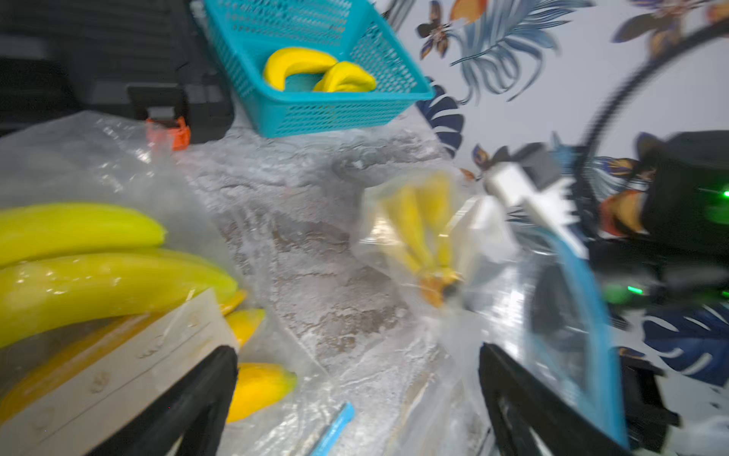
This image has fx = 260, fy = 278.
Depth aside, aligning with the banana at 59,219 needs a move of 18 centimetres to the left and 2 centimetres up.
